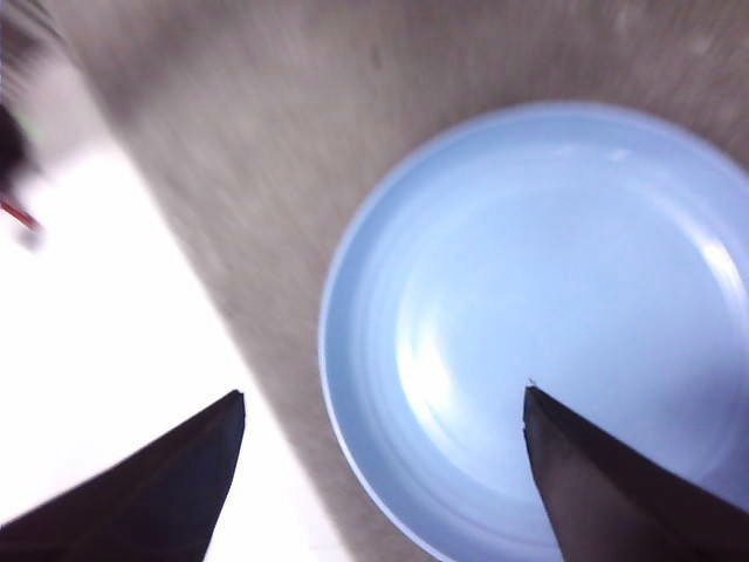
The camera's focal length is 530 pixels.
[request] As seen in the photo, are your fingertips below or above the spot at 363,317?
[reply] The fingertips appear below the spot at 363,317 in the photo.
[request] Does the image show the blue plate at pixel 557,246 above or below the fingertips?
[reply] The blue plate at pixel 557,246 appears above the fingertips in the image.
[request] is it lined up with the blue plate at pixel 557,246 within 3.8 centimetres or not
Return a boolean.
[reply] False
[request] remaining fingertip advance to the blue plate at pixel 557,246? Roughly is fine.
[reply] I'd say 5 inches.
